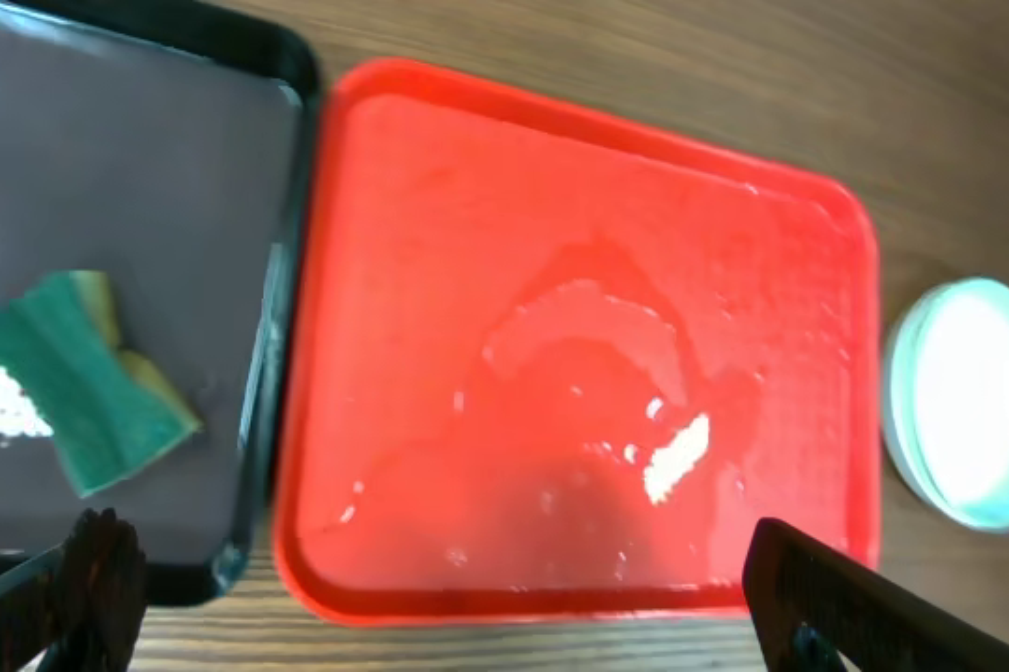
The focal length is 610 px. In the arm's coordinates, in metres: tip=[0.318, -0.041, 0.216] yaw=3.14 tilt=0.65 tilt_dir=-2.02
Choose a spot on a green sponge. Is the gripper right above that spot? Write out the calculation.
Green sponge: pixel (90, 374)
Spot straight below the gripper: (303, 455)
Offset right in the image: about -0.093 m
Offset up in the image: about 0.038 m
Image right, in the arm's axes = (cos(yaw), sin(yaw)) = (cos(3.14), sin(3.14)) = (-1.000, 0.002)
Image up, in the arm's axes = (-sin(yaw), cos(yaw)) = (-0.002, -1.000)
Move = offset right * image right + offset up * image up = -0.093 * (-1.000, 0.002) + 0.038 * (-0.002, -1.000) = (0.093, -0.038) m
Goal = tip + move = (0.318, -0.041) + (0.093, -0.038) = (0.411, -0.079) m
Distance to move = sqrt(0.093^2 + (-0.038)^2) = 0.100 m
Lined up (within 0.02 m)? 0.100 >= 0.02, so no
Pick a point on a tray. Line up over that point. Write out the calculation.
Tray: pixel (595, 355)
Spot straight below the gripper: (303, 455)
Offset right in the image: about 0.172 m
Offset up in the image: about 0.058 m
Image right, in the arm's axes = (cos(yaw), sin(yaw)) = (cos(3.14), sin(3.14)) = (-1.000, 0.002)
Image up, in the arm's axes = (-sin(yaw), cos(yaw)) = (-0.002, -1.000)
Move = offset right * image right + offset up * image up = 0.172 * (-1.000, 0.002) + 0.058 * (-0.002, -1.000) = (-0.172, -0.058) m
Goal = tip + move = (0.318, -0.041) + (-0.172, -0.058) = (0.146, -0.099) m
Distance to move = sqrt((-0.172)^2 + (-0.058)^2) = 0.182 m
Lined up to begin with (within 0.02 m)? 0.182 >= 0.02, so no
